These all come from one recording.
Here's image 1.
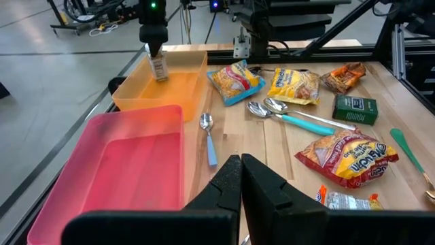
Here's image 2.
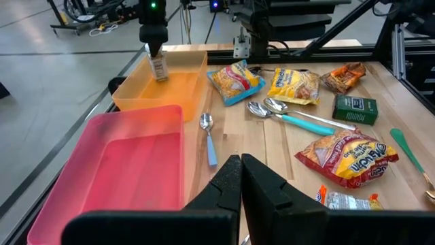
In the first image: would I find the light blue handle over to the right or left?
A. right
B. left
A

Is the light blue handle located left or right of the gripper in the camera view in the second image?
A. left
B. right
B

